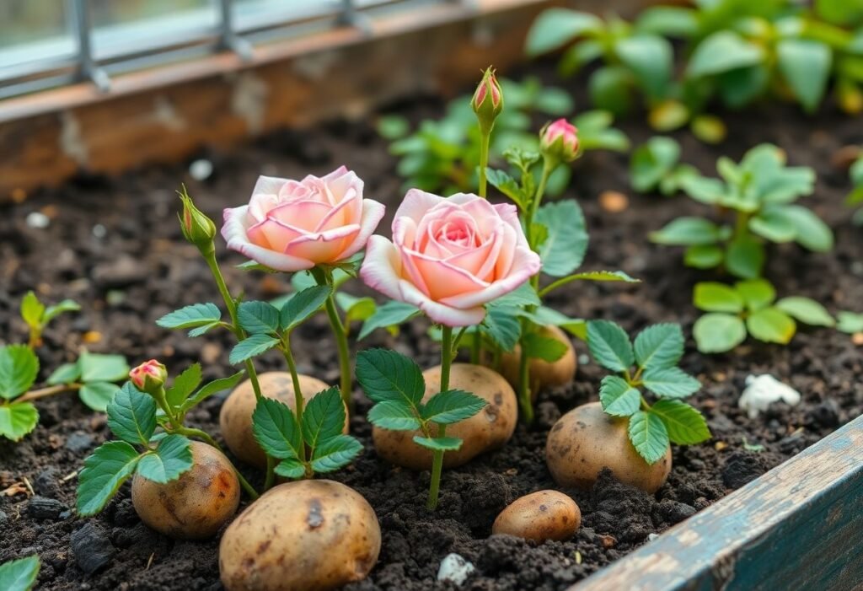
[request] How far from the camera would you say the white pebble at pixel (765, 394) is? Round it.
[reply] Approx. 100 centimetres
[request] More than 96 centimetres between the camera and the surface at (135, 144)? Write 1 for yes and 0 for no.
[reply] 1
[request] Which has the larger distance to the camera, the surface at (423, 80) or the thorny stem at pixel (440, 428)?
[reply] The surface at (423, 80)
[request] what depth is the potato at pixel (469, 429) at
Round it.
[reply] Approx. 89 centimetres
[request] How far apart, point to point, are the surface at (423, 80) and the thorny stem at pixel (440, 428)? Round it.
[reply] Approx. 62 centimetres
